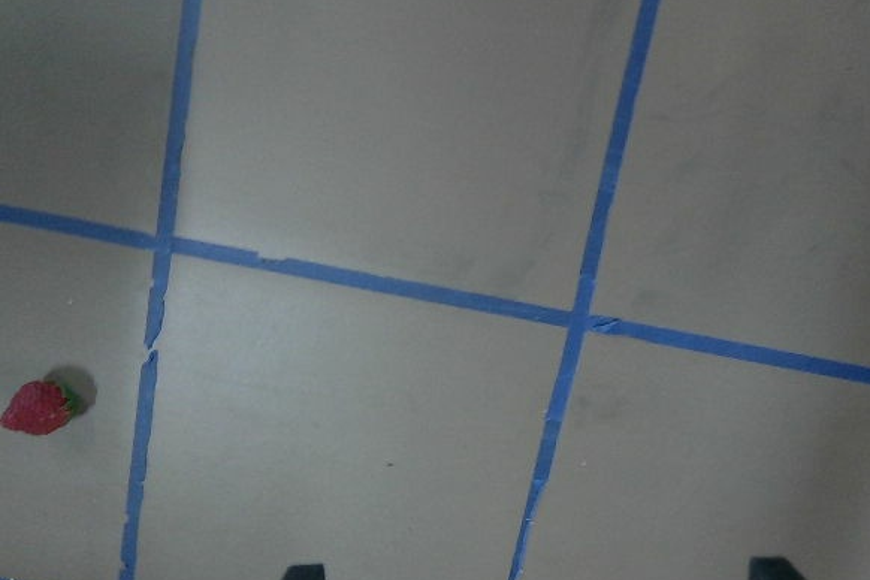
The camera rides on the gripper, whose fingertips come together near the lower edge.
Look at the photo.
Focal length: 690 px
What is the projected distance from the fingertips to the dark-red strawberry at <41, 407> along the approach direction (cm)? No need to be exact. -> approximately 23 cm
